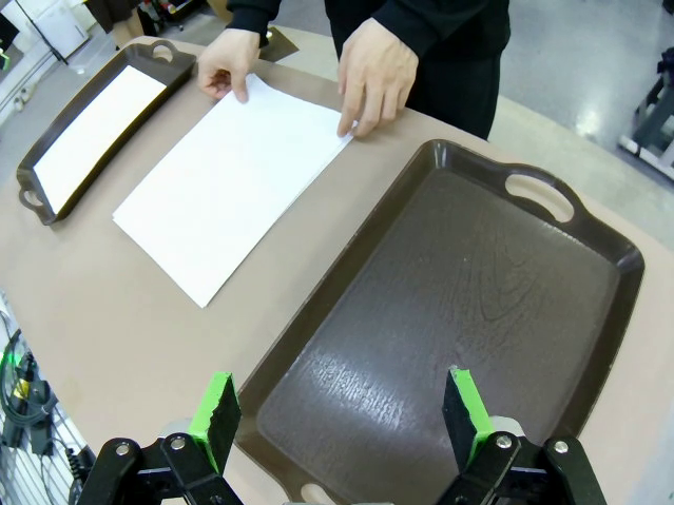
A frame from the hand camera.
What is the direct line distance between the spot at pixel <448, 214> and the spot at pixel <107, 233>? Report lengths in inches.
18.3 inches.
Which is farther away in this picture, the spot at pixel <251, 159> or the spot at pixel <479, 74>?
The spot at pixel <479, 74>.
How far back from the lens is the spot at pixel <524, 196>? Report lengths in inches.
15.2 inches.
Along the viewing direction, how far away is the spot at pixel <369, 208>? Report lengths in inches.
16.6 inches.
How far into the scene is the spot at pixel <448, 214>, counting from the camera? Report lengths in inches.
15.7 inches.
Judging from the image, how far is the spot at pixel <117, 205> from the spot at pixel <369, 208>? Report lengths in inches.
14.8 inches.
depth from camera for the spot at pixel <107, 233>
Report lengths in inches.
19.0 inches.
